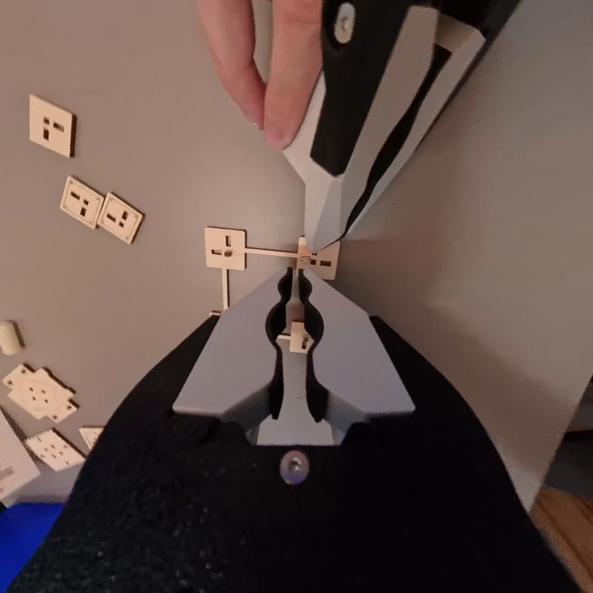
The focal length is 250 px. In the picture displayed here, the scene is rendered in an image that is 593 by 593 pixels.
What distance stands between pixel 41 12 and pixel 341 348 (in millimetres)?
212

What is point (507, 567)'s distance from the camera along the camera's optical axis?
0.04 m

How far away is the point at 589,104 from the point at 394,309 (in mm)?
135

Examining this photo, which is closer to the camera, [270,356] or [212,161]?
[270,356]

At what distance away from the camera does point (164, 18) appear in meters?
0.12

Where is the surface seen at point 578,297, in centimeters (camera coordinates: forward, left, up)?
(15.7, -17.7, -0.1)

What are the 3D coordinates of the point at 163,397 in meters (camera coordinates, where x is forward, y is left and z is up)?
(0.067, 0.036, -0.027)

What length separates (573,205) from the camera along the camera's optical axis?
0.450ft

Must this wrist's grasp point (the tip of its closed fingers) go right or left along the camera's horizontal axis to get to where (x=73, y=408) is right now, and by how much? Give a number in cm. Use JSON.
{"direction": "left", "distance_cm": 20.0}

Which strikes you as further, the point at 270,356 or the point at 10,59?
the point at 10,59

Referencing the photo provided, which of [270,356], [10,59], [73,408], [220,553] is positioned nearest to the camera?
[220,553]

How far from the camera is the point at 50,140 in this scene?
0.463 feet

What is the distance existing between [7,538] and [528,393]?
20.21 inches

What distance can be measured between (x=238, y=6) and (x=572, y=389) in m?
0.29

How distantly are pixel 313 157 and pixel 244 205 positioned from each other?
0.07m

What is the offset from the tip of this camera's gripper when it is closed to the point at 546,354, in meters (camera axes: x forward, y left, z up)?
(0.021, -0.174, -0.055)

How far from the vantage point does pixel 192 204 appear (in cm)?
15.2

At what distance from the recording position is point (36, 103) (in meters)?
0.13

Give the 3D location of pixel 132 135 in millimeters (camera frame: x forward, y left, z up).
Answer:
(139, 92, 90)

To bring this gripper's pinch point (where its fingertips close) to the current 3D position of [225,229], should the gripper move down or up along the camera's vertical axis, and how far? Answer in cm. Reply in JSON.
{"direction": "up", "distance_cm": 2.8}

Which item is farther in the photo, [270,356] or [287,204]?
[287,204]

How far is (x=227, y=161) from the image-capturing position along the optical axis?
0.464ft

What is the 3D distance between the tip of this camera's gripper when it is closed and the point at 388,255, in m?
0.06

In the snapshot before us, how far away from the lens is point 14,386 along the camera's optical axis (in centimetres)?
21.8

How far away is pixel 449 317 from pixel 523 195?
79 millimetres

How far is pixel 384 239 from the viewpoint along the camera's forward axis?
0.15 metres

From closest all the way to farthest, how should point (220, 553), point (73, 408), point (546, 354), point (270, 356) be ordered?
1. point (220, 553)
2. point (270, 356)
3. point (546, 354)
4. point (73, 408)
